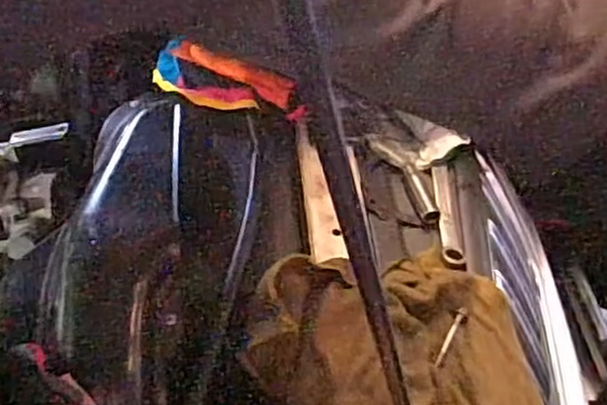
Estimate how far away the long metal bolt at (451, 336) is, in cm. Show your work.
Opposite edges: (464, 308), (436, 367)
Actual span ~ 5.0 cm
Apparent span = sqrt((464 - 436)**2 + (367 - 308)**2) = 65 px
Focal length ~ 690 px
Depth = focal length * actual span / apparent span = 690 * 5.0 / 65 = 53.1 cm
